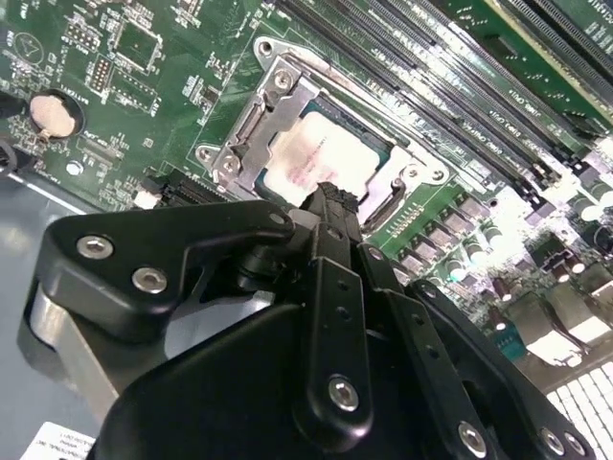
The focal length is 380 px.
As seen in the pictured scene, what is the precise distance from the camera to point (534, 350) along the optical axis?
19.2 centimetres

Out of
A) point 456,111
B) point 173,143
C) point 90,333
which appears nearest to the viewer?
point 90,333

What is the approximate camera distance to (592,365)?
18.6cm

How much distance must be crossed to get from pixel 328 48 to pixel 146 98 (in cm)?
8.3

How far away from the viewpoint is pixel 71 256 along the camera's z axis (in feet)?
0.22

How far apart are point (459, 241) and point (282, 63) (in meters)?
0.12

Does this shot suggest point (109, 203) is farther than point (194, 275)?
Yes

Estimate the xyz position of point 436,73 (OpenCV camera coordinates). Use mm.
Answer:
(52, -62, 150)

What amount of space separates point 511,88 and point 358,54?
0.208 ft

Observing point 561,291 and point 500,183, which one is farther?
point 561,291

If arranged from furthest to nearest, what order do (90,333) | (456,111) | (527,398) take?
1. (456,111)
2. (527,398)
3. (90,333)

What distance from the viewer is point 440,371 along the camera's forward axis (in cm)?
7.8

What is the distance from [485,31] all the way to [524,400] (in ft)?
0.38

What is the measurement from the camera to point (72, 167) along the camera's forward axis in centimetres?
18.7

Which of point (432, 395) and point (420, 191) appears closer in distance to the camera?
point (432, 395)

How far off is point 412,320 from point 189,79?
13.4 cm

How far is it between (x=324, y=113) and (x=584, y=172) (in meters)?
0.11

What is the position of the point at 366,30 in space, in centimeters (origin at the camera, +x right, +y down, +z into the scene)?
(2.4, -7.6, 14.4)

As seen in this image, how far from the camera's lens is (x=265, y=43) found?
0.15m

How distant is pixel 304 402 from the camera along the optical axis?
0.06 metres

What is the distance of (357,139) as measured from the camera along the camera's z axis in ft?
0.54

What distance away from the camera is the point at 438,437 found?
0.06 metres

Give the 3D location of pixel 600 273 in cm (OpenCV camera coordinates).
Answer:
(14.8, 2.3, 18.8)
